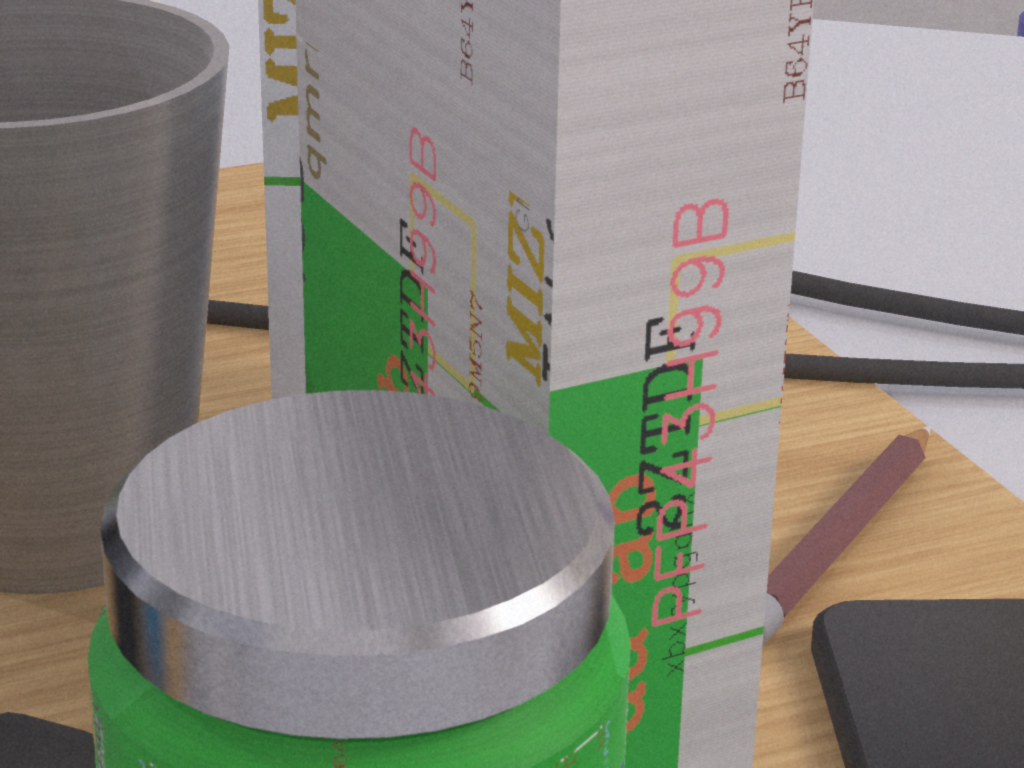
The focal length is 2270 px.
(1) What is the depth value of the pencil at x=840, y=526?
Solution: 479 mm
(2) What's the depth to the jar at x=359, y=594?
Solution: 256 mm
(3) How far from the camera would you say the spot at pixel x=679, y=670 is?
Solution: 357 mm
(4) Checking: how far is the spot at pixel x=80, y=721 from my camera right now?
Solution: 426 mm
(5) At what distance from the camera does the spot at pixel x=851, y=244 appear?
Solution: 642 mm
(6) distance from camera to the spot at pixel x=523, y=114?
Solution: 312 mm
